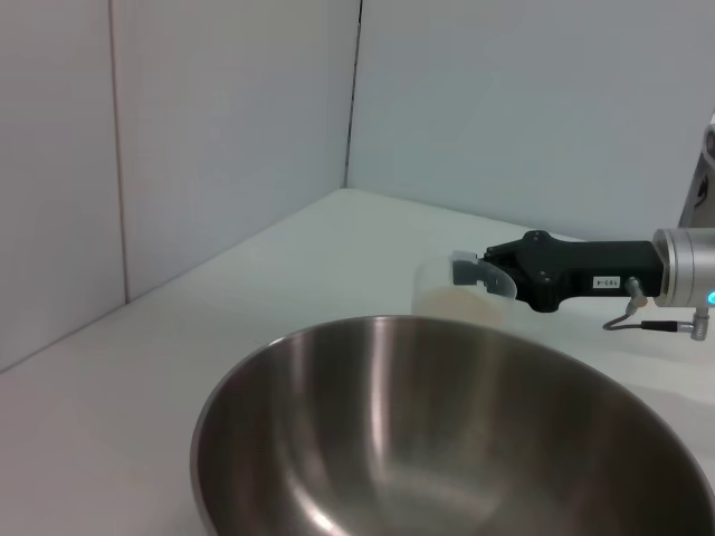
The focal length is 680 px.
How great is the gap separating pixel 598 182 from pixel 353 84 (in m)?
0.31

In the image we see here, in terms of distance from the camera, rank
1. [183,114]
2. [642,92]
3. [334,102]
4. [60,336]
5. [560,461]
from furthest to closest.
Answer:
[334,102], [642,92], [183,114], [60,336], [560,461]

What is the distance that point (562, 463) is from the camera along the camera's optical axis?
1.184 feet

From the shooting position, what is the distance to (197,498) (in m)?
0.26

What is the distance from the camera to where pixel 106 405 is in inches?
17.55

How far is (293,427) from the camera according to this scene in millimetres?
364

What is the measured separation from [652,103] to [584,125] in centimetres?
7.0

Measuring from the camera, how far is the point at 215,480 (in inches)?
11.46

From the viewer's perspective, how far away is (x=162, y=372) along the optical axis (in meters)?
0.48

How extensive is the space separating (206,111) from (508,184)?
0.38 m

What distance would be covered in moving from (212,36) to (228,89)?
0.171 feet

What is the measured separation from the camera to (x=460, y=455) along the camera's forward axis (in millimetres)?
392

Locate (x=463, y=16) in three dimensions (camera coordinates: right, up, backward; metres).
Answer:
(0.126, 0.284, -0.764)

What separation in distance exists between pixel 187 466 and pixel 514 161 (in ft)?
1.79

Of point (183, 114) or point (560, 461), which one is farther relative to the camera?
point (183, 114)

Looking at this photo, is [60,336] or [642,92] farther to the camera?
[642,92]

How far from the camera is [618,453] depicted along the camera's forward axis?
33.8 cm

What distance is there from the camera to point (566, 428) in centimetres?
36.2

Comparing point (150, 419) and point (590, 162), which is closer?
point (150, 419)

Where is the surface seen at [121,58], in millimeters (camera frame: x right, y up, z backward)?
(-163, 152, -490)

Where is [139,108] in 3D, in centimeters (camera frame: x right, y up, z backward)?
(-15.9, 12.3, -51.8)

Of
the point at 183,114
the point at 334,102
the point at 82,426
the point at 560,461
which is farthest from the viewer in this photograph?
the point at 334,102

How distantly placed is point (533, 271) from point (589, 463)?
179mm
